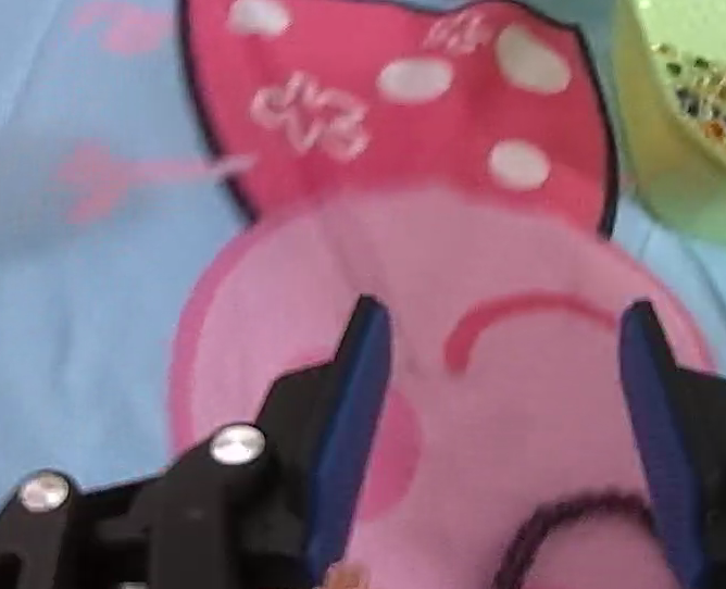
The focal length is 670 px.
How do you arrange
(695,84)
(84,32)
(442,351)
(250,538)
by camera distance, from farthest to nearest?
(695,84) > (84,32) > (442,351) > (250,538)

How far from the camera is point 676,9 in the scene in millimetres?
298

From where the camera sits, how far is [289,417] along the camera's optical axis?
0.307ft

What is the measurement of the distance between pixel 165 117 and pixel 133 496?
0.516ft

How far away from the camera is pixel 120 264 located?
0.18 metres

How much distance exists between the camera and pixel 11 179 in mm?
186

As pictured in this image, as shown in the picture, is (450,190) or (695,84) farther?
(695,84)

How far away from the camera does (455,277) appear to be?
8.18 inches

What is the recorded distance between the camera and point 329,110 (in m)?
0.23

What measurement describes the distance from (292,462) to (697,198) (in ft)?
0.63

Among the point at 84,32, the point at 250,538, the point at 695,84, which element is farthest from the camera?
the point at 695,84

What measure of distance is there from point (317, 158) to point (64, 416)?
0.12 m

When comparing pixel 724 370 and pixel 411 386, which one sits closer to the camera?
pixel 411 386

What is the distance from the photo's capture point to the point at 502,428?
184 millimetres

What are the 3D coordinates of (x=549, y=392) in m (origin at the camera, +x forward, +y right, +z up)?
(0.193, 0.054, -0.030)

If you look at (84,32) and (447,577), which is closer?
(447,577)

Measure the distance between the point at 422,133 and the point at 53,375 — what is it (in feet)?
0.50

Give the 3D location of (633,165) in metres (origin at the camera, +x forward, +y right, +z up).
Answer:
(0.251, 0.109, 0.051)

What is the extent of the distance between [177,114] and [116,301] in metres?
0.07

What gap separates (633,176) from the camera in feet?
0.83

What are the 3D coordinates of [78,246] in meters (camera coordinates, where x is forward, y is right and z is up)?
(0.181, -0.083, 0.010)

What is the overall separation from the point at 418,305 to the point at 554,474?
63mm

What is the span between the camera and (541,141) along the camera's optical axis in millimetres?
252
